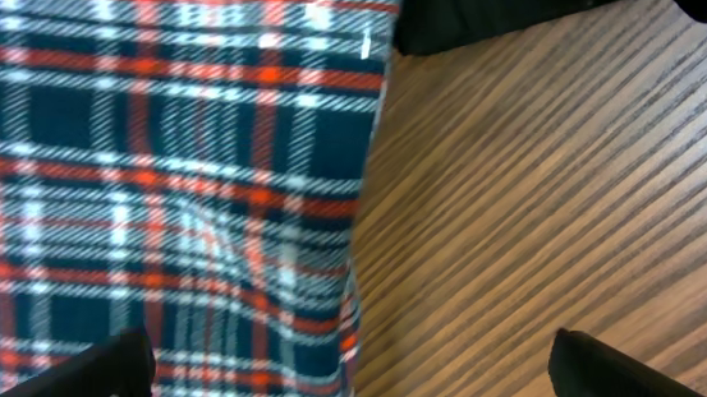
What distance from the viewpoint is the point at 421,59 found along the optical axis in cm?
15.5

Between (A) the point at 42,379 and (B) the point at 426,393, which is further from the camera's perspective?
(B) the point at 426,393

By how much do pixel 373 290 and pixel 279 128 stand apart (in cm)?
9.6

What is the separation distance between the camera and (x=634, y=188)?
15.4 centimetres

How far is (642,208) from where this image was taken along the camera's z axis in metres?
0.16

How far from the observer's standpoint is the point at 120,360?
8.2 centimetres

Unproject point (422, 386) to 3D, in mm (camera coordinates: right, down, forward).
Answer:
(33, 89, 196)

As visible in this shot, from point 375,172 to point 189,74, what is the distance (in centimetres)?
8.0

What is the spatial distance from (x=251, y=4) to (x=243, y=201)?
0.182 ft

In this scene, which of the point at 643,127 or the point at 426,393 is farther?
the point at 426,393

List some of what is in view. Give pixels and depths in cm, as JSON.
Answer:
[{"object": "plaid cloth", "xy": [175, 187], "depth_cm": 13.3}]

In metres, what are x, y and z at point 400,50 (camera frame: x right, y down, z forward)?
(0.017, -0.052, 0.143)

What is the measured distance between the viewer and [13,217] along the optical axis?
13.8cm

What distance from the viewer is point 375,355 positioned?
19.5cm

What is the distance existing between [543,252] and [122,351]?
0.15 meters

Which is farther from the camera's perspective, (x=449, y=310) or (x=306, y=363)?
(x=449, y=310)

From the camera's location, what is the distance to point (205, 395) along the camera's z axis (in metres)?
0.15

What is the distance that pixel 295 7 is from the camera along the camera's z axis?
4.25 inches
